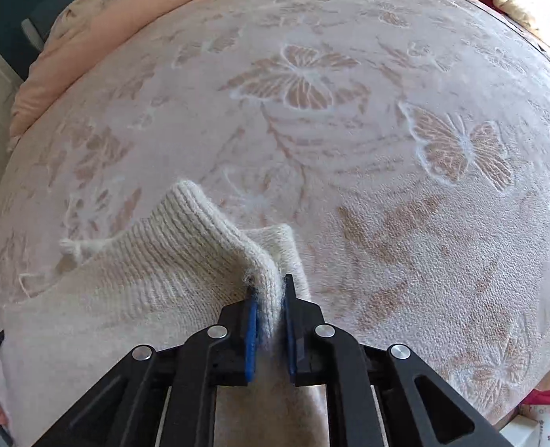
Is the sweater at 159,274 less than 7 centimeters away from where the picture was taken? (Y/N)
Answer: N.
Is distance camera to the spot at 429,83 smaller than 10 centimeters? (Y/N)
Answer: N.
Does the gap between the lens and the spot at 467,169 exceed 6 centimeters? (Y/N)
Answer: Y.
